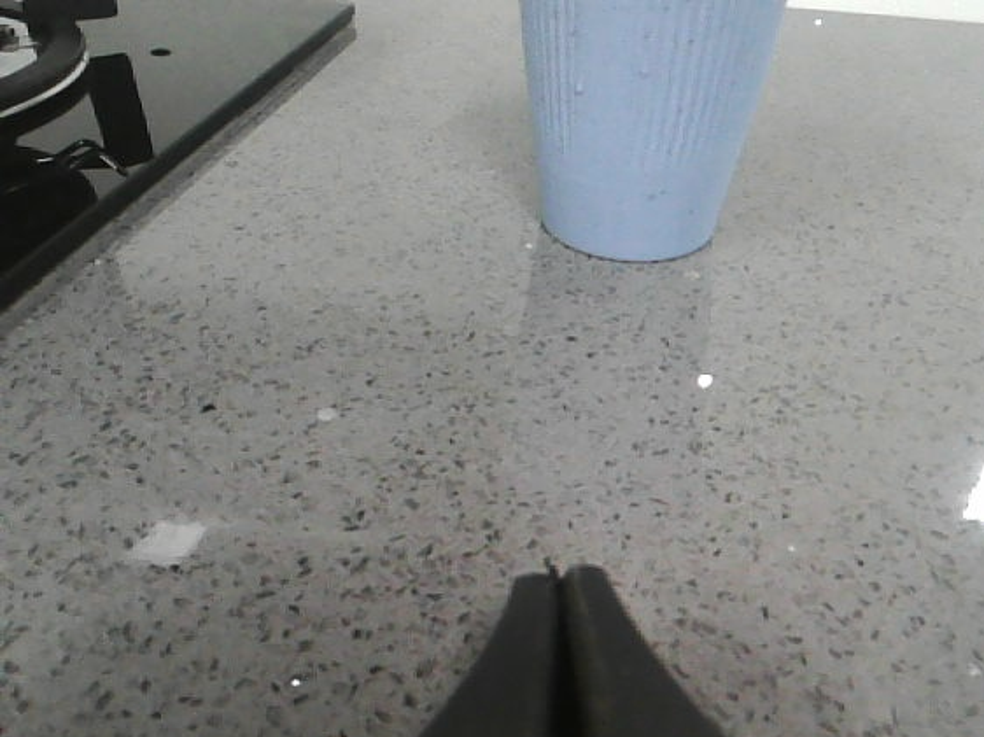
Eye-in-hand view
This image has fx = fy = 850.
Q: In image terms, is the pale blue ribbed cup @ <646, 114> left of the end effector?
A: No
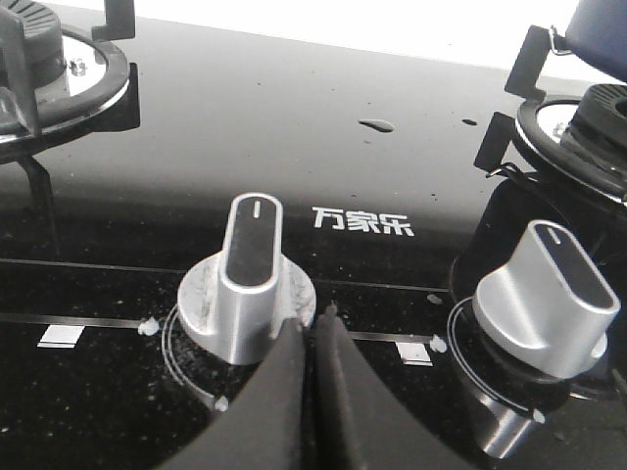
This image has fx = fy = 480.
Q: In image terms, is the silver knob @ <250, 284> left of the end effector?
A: Yes
